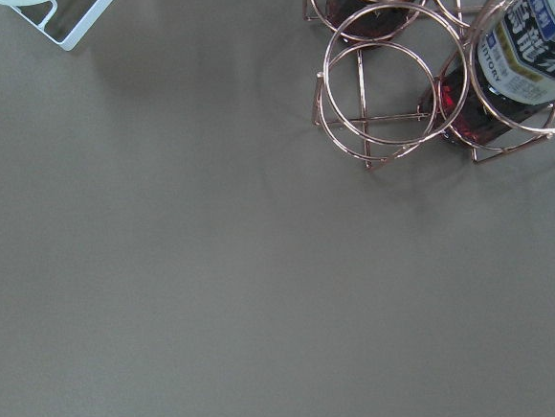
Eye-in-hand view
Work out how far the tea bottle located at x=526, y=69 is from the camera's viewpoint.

Depth: 25.5 centimetres.

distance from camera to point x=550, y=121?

Around 36.1 centimetres.

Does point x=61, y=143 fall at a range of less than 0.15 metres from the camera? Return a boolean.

False

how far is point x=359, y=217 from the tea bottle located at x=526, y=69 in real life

Somewhere around 16.3 centimetres.

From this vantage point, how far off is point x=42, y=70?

The camera is 38.7 centimetres from point x=42, y=70.

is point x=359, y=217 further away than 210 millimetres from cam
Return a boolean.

True

